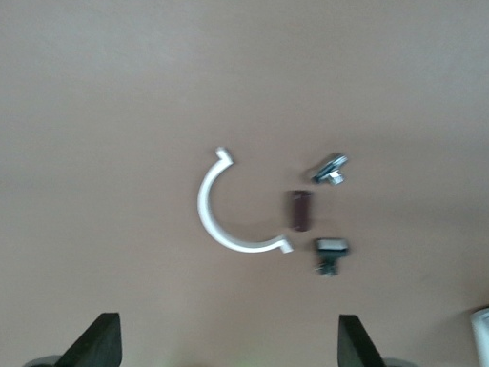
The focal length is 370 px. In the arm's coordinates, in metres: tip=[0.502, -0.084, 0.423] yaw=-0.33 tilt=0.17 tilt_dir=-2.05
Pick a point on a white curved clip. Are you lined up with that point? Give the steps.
White curved clip: pixel (242, 246)
Where the gripper would land: (252, 164)
Offset right in the picture ≈ -0.018 m
Offset up in the picture ≈ -0.132 m
Picture right, in the arm's axes = (cos(yaw), sin(yaw)) = (cos(-0.33), sin(-0.33)) = (0.946, -0.324)
Picture up, in the arm's axes = (-sin(yaw), cos(yaw)) = (0.324, 0.946)
Move = offset right · picture right + offset up · picture up = -0.018 · (0.946, -0.324) + (-0.132) · (0.324, 0.946) = (-0.060, -0.119) m
Goal = tip + move = (0.502, -0.084) + (-0.060, -0.119) = (0.442, -0.203) m
Length of the move = √((-0.060)² + (-0.119)²) = 0.133 m
Lined up (within 0.02 m)? 0.133 ≥ 0.02, so no
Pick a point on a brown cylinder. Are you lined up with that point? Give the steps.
Brown cylinder: pixel (301, 196)
Where the gripper would land: (252, 164)
Offset right in the picture ≈ 0.076 m
Offset up in the picture ≈ -0.048 m
Picture right, in the arm's axes = (cos(yaw), sin(yaw)) = (cos(-0.33), sin(-0.33)) = (0.946, -0.324)
Picture up, in the arm's axes = (-sin(yaw), cos(yaw)) = (0.324, 0.946)
Move = offset right · picture right + offset up · picture up = 0.076 · (0.946, -0.324) + (-0.048) · (0.324, 0.946) = (0.056, -0.070) m
Goal = tip + move = (0.502, -0.084) + (0.056, -0.070) = (0.558, -0.154) m
Length of the move = √(0.056² + (-0.070)²) = 0.090 m
Lined up (within 0.02 m)? 0.090 ≥ 0.02, so no
